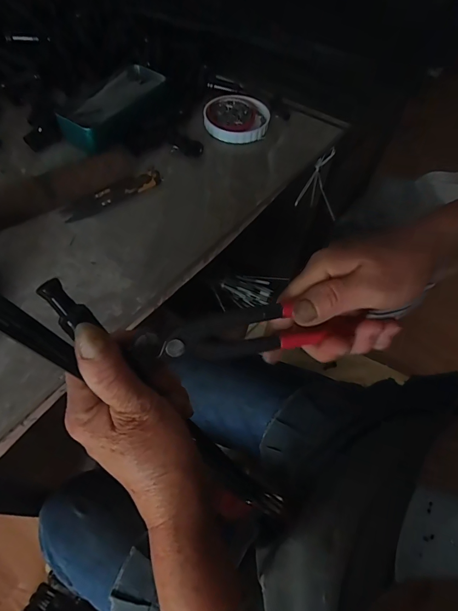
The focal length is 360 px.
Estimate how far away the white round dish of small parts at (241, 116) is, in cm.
49.6
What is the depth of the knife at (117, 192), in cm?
41.5
